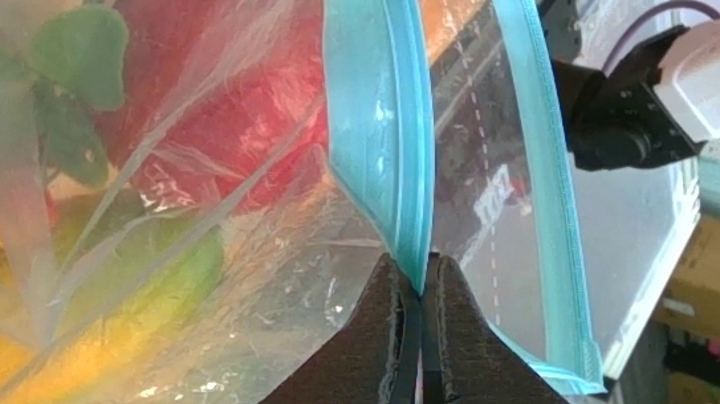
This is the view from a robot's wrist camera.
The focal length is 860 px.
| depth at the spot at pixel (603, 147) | 55.5 centimetres. |
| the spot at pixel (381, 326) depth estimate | 10.7 centimetres. |
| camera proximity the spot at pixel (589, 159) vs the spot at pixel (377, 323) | The spot at pixel (377, 323). |
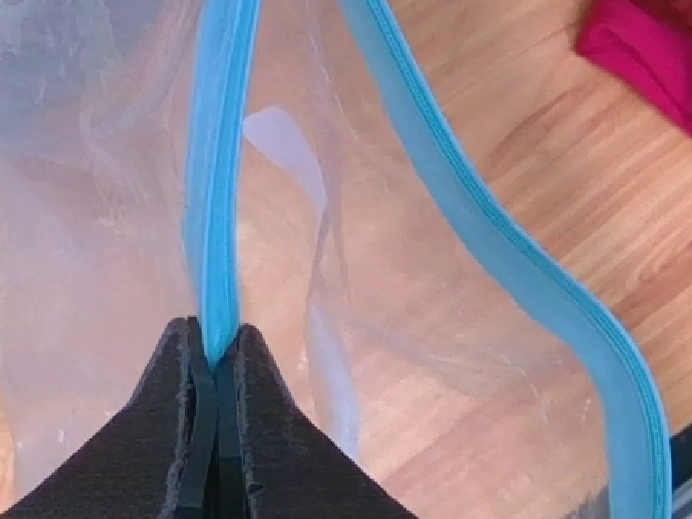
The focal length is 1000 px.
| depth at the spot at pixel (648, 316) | 47.0 centimetres. |
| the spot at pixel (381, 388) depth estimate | 41.1 centimetres. |
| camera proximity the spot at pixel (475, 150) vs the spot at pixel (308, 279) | The spot at pixel (308, 279). |
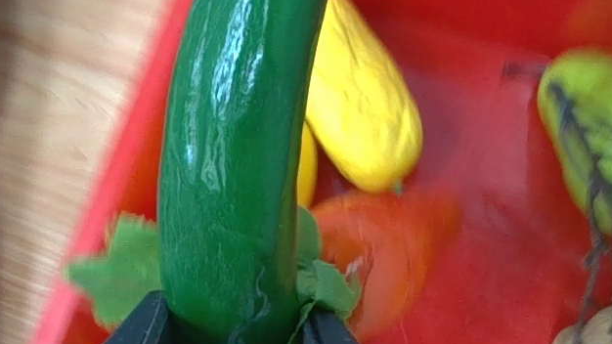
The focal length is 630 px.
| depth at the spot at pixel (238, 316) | 12.2 centimetres. |
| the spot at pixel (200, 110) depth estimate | 11.0 centimetres. |
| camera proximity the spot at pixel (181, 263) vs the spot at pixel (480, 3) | The spot at pixel (181, 263). |
